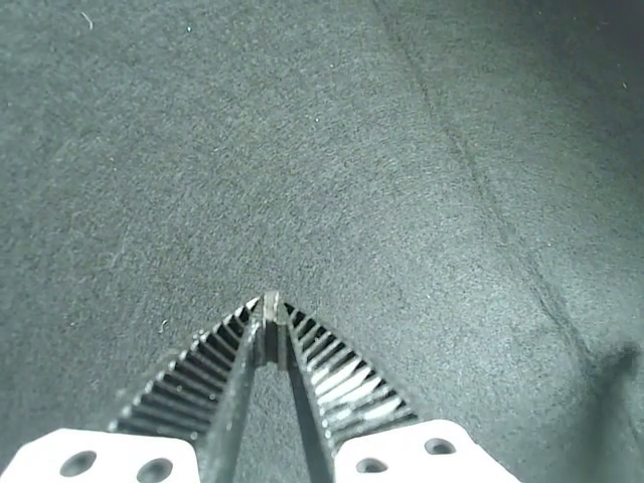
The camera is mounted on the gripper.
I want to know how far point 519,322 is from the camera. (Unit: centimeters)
Depth: 19.5 cm.

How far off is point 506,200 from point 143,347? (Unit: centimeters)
Looks like 17.0 cm.

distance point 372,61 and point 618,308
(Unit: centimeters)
Around 16.6 cm, point to point.

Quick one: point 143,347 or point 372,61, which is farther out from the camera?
Point 372,61 is farther.

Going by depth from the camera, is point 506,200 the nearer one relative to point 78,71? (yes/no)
no

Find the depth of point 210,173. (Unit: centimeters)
Somewhere near 18.6 cm.

